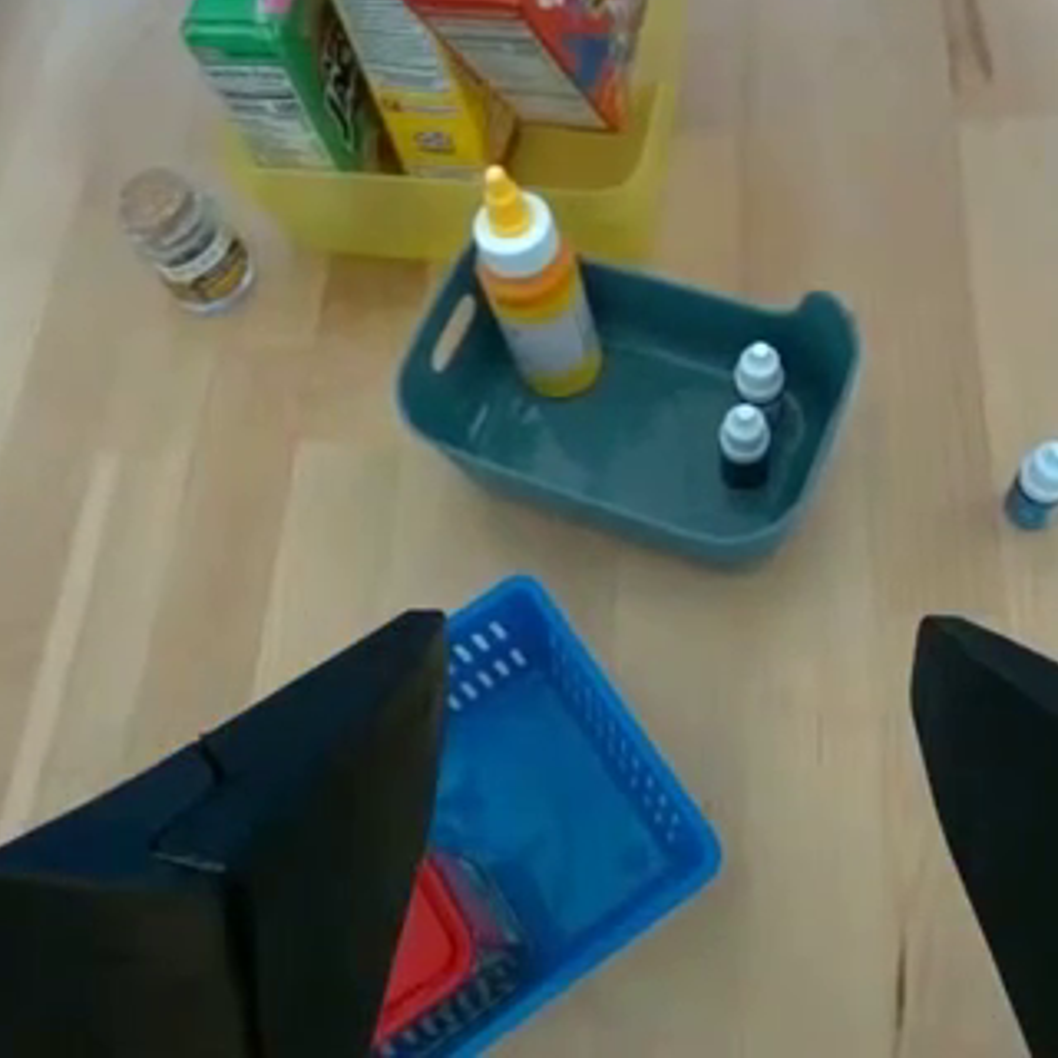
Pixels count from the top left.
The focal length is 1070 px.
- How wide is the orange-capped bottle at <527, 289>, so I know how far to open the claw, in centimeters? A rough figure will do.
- ~3 centimeters
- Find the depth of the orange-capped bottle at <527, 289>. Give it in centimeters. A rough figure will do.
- ~38 centimeters
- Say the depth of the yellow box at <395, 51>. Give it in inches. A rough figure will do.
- ~16 inches
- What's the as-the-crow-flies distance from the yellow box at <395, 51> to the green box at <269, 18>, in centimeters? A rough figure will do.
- ~5 centimeters
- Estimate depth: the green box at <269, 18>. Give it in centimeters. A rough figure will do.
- ~39 centimeters
